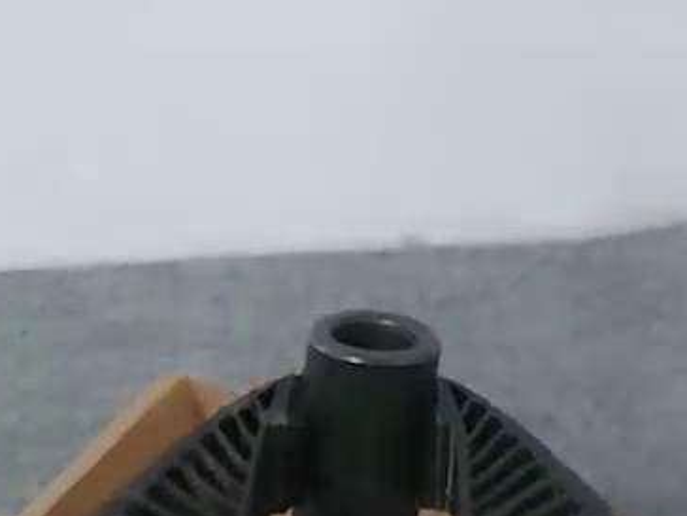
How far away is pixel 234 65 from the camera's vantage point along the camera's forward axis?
0.30 m

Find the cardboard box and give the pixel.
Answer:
(82, 511)

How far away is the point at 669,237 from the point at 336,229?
129mm

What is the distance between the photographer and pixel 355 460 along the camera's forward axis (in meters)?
0.11

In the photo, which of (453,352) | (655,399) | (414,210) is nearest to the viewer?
(655,399)

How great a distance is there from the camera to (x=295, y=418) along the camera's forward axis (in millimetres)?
116

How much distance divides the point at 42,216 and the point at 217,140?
0.08 meters

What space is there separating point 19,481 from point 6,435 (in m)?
0.02

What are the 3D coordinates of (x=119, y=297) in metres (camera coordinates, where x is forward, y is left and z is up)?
(0.340, 0.086, -0.015)

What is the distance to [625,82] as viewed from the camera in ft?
0.94

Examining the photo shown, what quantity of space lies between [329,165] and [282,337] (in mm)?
66

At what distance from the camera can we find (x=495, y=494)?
0.316ft

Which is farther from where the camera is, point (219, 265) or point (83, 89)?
point (219, 265)

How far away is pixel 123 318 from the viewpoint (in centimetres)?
33.0

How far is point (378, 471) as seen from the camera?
0.11 m

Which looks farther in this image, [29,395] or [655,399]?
[29,395]

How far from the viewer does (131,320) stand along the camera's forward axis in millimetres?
328

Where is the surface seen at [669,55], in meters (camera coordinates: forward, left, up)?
(0.278, -0.110, 0.068)
